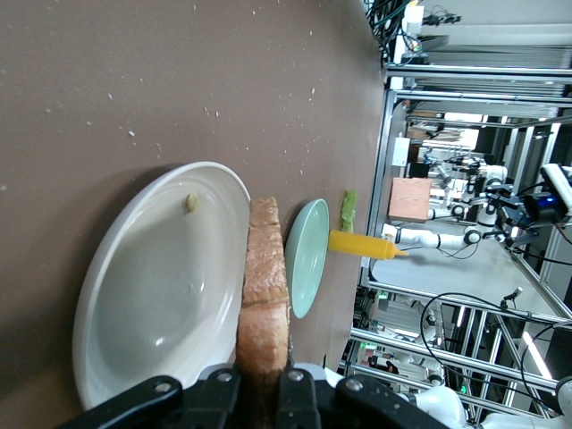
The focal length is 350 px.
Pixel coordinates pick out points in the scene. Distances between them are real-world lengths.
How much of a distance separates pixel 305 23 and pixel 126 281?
394mm

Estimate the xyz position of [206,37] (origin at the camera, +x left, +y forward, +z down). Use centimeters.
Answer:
(6.3, 25.8, -13.6)

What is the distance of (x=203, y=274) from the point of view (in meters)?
0.29

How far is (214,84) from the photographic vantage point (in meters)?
0.28

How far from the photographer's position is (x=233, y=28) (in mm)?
290

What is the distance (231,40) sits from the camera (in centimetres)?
29.0

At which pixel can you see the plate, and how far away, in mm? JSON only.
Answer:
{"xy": [153, 305], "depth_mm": 234}

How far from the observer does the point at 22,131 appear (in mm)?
149

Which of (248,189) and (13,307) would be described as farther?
(248,189)

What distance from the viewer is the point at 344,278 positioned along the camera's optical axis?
1159 millimetres

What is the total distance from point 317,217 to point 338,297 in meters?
0.56

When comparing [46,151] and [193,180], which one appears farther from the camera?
[193,180]

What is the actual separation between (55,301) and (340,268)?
895 millimetres

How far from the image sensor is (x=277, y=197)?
451mm

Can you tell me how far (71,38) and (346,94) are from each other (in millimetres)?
641

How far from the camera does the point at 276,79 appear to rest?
1.279ft

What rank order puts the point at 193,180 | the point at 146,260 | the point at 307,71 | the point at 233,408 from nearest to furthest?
the point at 233,408 < the point at 146,260 < the point at 193,180 < the point at 307,71

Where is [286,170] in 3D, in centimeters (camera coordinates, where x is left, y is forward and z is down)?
(0.4, 46.8, -6.5)
